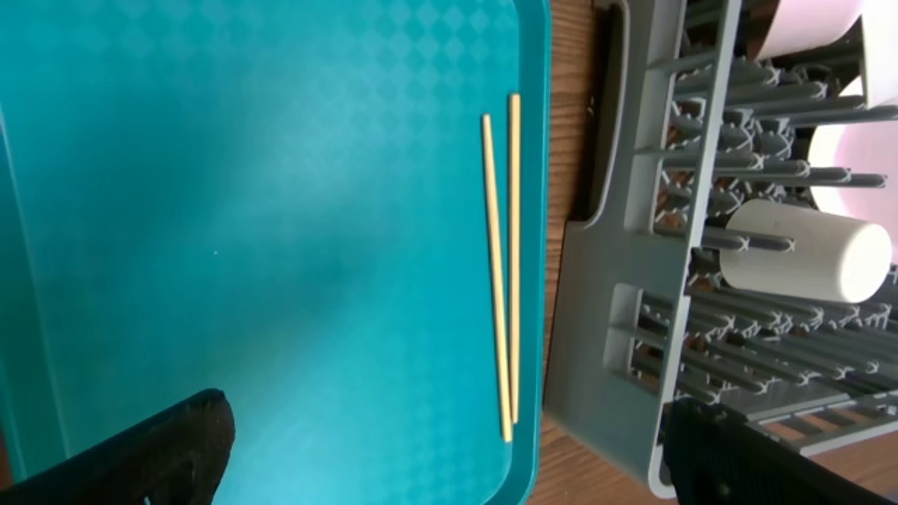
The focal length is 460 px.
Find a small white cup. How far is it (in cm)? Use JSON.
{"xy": [807, 253], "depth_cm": 31.5}
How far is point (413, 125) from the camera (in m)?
0.280
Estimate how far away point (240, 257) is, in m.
0.253
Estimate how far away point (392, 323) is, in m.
0.297
